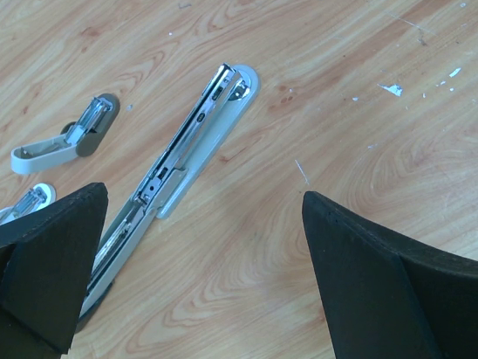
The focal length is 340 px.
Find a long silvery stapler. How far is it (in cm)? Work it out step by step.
Pixel: (230, 92)
Opposite edges: (141, 182), (175, 206)
Apparent size = √((175 − 141)² + (206 − 182)²) = 42 px
Physical size ≈ 3.8 cm
Depth = focal length × physical size ÷ apparent size = 340 × 3.8 ÷ 42 = 30.8 cm
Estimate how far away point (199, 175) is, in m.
0.300
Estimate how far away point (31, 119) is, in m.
0.377
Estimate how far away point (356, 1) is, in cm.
28.3
